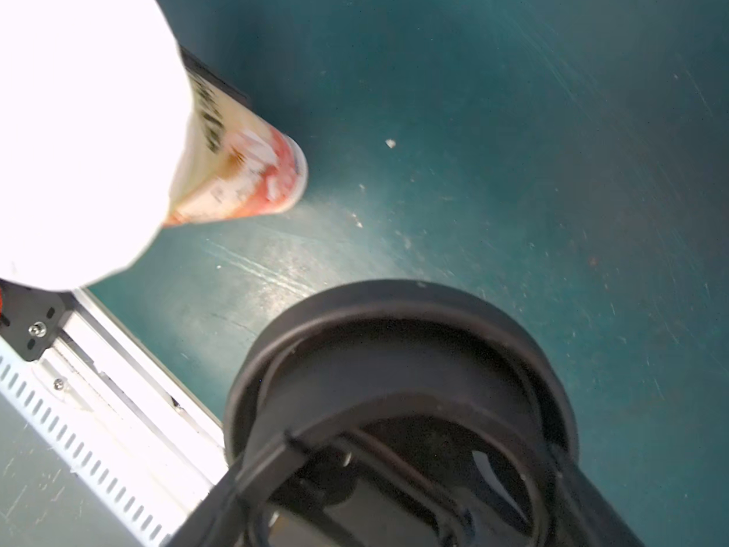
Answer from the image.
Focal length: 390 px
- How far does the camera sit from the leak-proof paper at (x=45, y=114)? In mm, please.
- Around 137 millimeters.
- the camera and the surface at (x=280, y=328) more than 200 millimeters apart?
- Nope.
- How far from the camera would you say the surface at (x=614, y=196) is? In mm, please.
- Around 264 millimeters.
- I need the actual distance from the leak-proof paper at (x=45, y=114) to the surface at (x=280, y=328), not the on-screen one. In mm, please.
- Around 118 millimeters.
